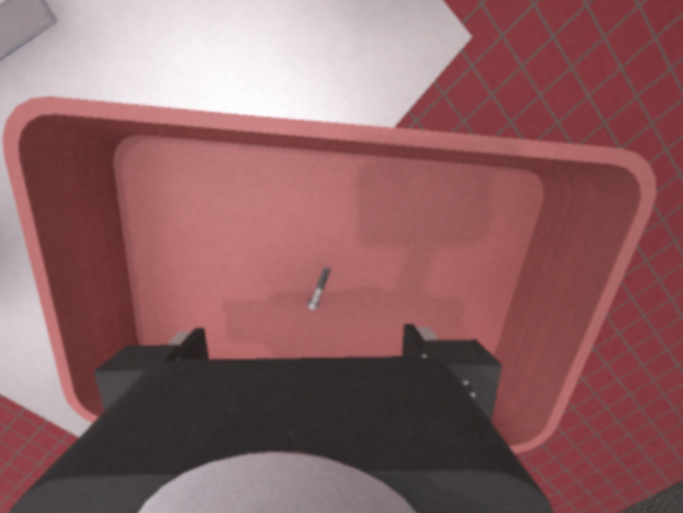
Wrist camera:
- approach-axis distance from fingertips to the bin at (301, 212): 0.058 meters
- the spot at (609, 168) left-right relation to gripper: right
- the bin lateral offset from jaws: left: 0.005 meters
